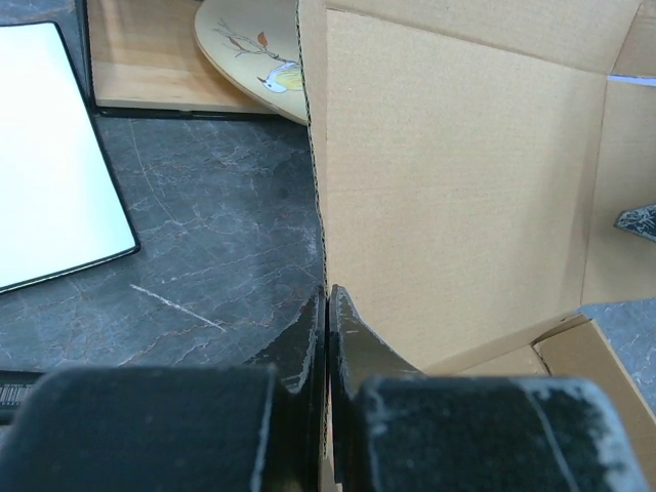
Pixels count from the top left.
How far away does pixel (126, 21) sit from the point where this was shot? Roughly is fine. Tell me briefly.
It's 36 centimeters away.
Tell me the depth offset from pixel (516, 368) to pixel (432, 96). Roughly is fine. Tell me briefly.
Looks like -14 centimeters.
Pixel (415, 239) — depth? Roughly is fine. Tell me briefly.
Depth: 21 centimeters.
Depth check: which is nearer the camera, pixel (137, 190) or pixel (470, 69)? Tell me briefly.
Closer: pixel (470, 69)
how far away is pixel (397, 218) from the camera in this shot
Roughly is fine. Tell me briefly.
Somewhere near 20 centimeters.
